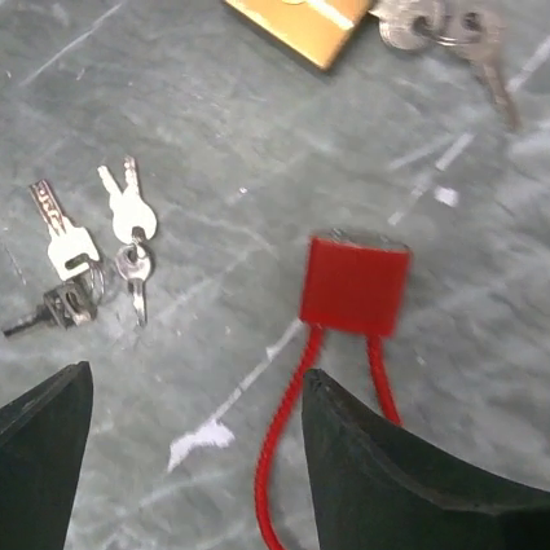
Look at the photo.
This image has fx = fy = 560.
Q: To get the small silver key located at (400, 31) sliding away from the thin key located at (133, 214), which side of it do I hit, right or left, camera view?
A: Left
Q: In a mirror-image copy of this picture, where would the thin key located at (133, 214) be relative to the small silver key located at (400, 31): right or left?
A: Right
